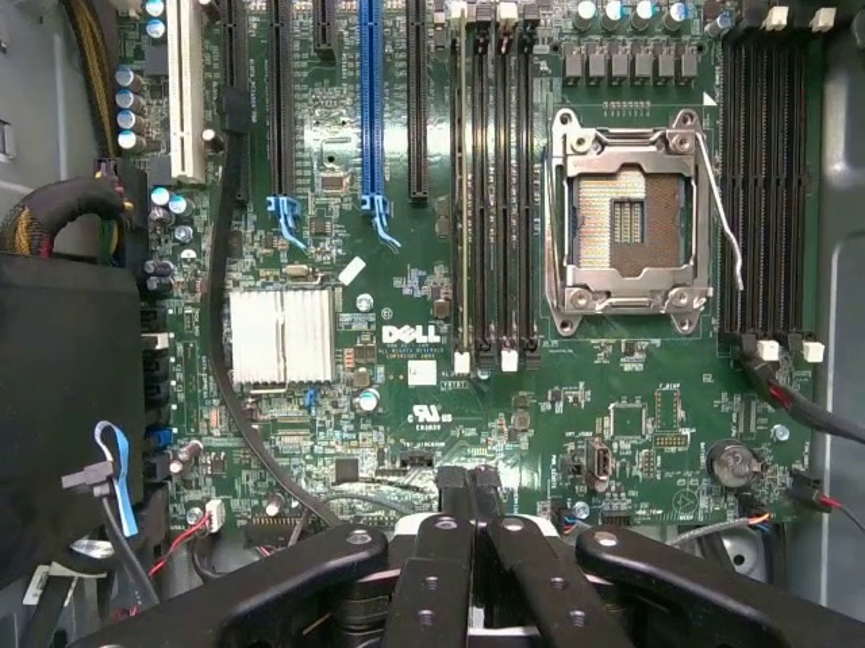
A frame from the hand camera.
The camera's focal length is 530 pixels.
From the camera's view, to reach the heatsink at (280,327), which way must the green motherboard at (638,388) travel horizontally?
left
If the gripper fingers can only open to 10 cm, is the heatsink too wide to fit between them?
No.
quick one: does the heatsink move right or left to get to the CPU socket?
right
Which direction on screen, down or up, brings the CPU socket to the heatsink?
down
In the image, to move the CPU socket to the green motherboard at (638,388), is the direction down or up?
down
